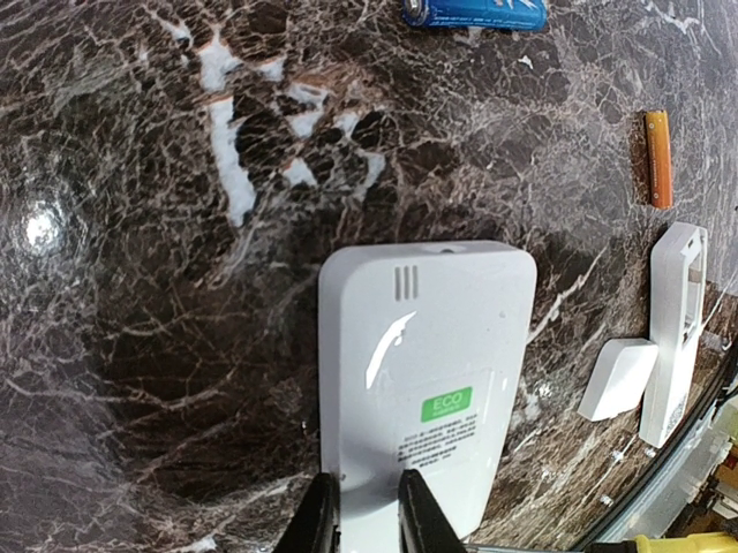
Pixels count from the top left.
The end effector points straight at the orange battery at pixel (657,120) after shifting 12 centimeters to the right and 10 centimeters up.
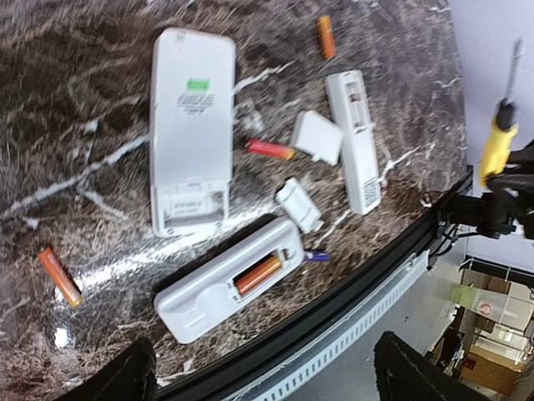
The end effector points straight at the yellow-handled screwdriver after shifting 15 centimeters to the right and 8 centimeters up.
